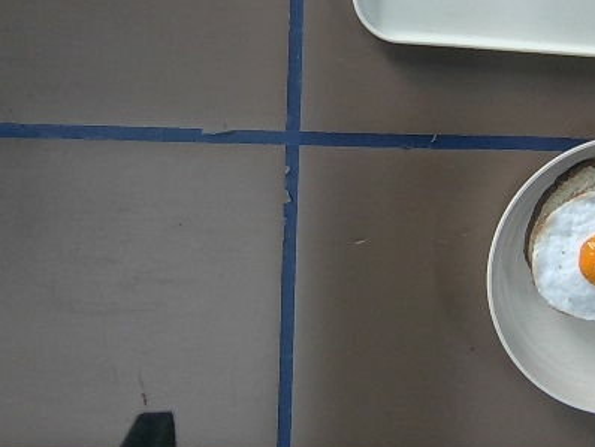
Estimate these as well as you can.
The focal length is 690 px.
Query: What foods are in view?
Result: A fried egg and what looks like bread
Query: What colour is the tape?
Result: The tape is blue.
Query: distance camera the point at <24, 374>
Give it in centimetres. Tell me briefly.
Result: Its depth is about 52 centimeters.
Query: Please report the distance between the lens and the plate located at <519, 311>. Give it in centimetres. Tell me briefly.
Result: 50 centimeters from the camera.
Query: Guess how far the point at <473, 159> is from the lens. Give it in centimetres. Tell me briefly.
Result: That's 49 centimeters.
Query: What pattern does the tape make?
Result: The strips of tape form a cross.
